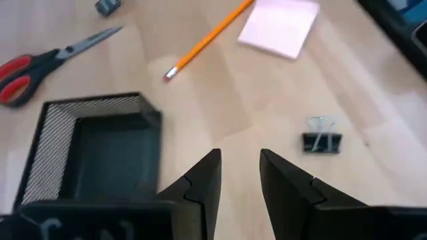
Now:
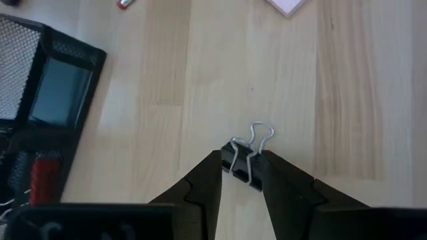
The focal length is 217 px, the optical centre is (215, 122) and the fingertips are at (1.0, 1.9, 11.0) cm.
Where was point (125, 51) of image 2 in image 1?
[181, 111]
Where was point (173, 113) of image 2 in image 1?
[246, 135]
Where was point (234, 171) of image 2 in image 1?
[315, 150]
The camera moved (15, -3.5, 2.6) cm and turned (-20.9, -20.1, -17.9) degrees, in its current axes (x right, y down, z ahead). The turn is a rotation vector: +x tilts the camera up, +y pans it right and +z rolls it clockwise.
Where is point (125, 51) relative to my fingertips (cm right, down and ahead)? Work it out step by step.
In image 1: (181, 111)
Lens distortion: small
With the camera's turn undone = (181, 111) rotated by (20.9, 20.1, 17.9) degrees = (277, 28)
Shift in x = 277 − 125 = 152 px
Pixels from centre = 277 − 215 = 62 px
Depth = (focal length × move right − pixels from centre × move ahead) ÷ shift = (217 × 15 − 62 × 2.6) ÷ 152 = (3255 − 161.2) ÷ 152 = 3093.8 ÷ 152 = 20.4 cm
Right of the camera = (x − centre x) × depth ÷ focal length = (125 − 215) × 20.4 ÷ 217 = -8.5 cm
Down from the camera = (y − centre y) × depth ÷ focal length = (51 − 122) × 20.4 ÷ 217 = -6.7 cm
From the fingertips = (right, down, depth) − fingertips = (-8.5, -6.7, 20.4) − (1.0, 1.9, 11.0) = (-9.5, -8.6, 9.4) cm
Between the fingers? no
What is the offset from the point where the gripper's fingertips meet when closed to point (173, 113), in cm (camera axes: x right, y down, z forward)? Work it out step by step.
In image 1: (246, 135)
Lens distortion: small
With the camera's turn undone = (246, 135) rotated by (20.9, 20.1, 17.9) degrees = (341, 75)
Shift in x = 341 − 173 = 168 px
Pixels from centre = 341 − 215 = 126 px
Depth = (focal length × move right − pixels from centre × move ahead) ÷ shift = (217 × 15 − 126 × 2.6) ÷ 168 = (3255 − 327.6) ÷ 168 = 2927.4 ÷ 168 = 17.4 cm
Right of the camera = (x − centre x) × depth ÷ focal length = (173 − 215) × 17.4 ÷ 217 = -3.4 cm
Down from the camera = (y − centre y) × depth ÷ focal length = (113 − 122) × 17.4 ÷ 217 = -0.7 cm
From the fingertips = (right, down, depth) − fingertips = (-3.4, -0.7, 17.4) − (1.0, 1.9, 11.0) = (-4.4, -2.6, 6.4) cm
Between the fingers? no
